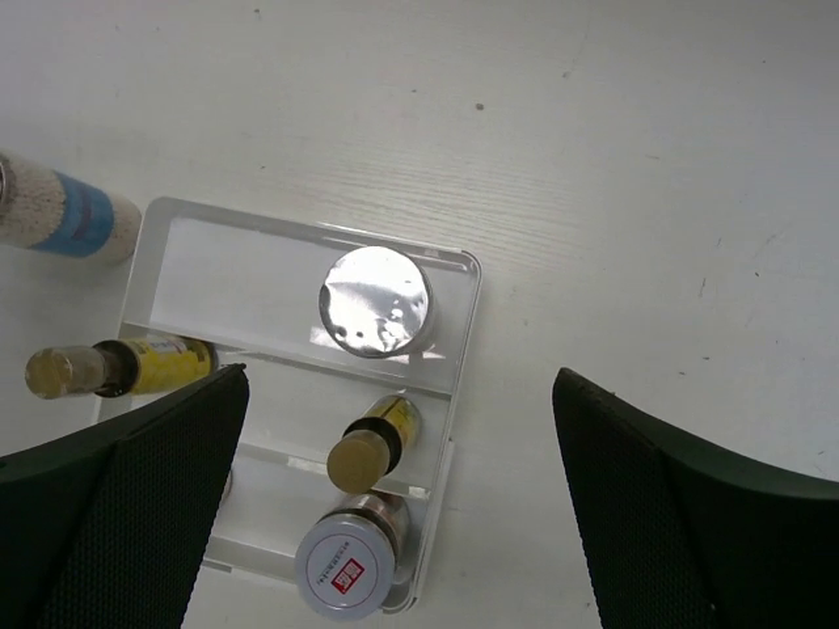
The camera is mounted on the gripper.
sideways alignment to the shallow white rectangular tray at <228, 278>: 15 cm left.
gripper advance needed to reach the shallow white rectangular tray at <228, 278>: 21 cm.
